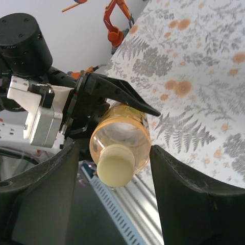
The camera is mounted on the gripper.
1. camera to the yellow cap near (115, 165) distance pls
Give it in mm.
156mm
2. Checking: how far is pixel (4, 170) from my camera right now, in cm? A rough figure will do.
108cm
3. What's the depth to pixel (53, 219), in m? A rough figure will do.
0.09m
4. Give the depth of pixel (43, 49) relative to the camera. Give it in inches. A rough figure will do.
10in
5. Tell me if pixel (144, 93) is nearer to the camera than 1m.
yes
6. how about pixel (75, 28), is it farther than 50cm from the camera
yes
